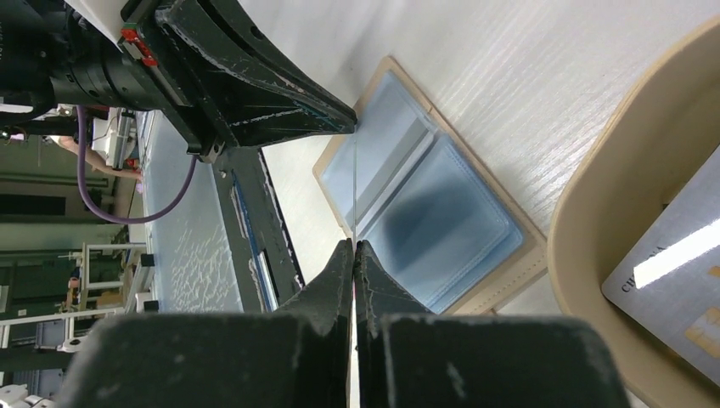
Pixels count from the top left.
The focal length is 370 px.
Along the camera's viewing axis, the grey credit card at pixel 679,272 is 10.4 centimetres out.
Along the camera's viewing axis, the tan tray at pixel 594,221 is 11.8 centimetres out.
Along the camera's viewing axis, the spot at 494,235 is 16.5 centimetres out.
